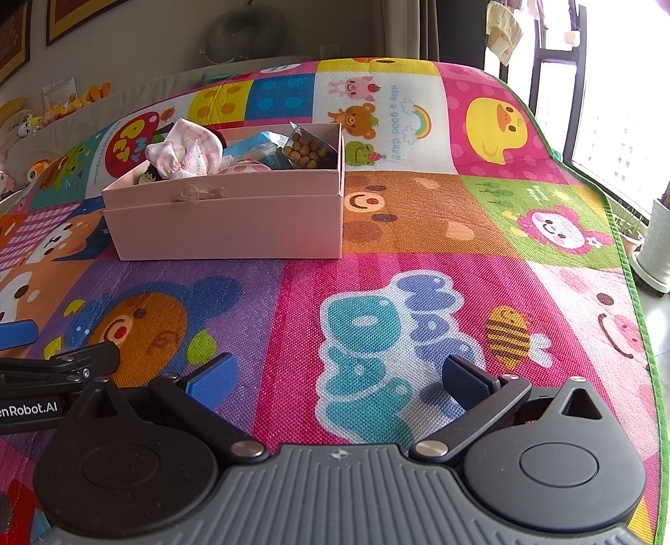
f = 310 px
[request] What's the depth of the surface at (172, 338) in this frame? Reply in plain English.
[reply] Measured from the camera, the surface at (172, 338) is 6.6 inches away.
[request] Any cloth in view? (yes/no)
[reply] yes
